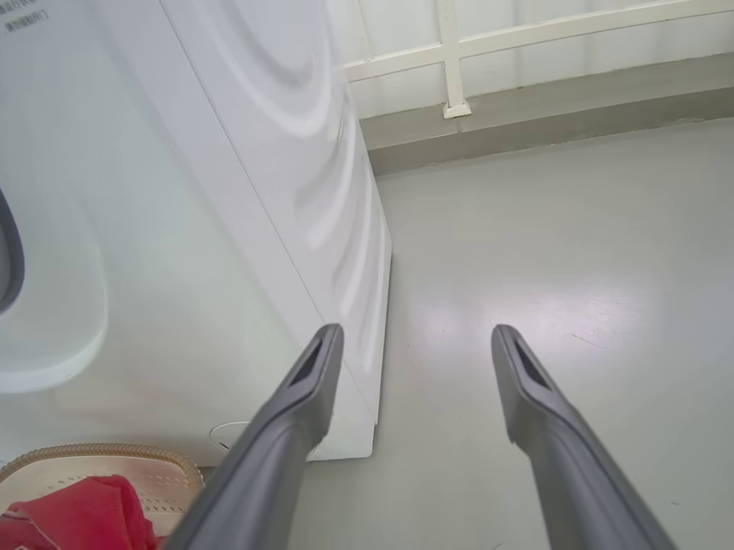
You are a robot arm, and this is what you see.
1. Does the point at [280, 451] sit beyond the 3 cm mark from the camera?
yep
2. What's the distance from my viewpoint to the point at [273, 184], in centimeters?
28 cm.
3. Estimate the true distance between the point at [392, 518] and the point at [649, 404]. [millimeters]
Best guess: 313 mm.
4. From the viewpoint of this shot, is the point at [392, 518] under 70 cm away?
yep
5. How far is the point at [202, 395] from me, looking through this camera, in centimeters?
35 cm, roughly.
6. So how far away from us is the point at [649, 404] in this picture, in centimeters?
The point at [649, 404] sits about 40 cm away.
